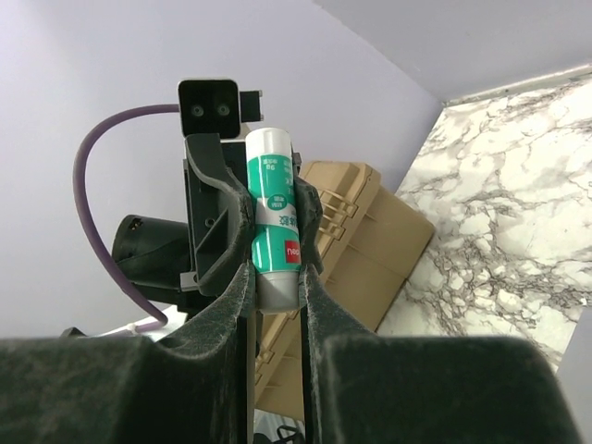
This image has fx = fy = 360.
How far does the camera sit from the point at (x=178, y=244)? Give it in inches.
The camera is 11.2 in from the point at (x=178, y=244).

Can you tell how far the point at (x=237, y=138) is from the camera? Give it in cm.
Depth: 26.9 cm.

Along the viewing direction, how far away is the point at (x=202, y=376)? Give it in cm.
About 5.6 cm from the camera.

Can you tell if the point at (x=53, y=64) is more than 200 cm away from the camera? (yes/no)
no

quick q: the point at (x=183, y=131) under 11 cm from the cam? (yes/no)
no

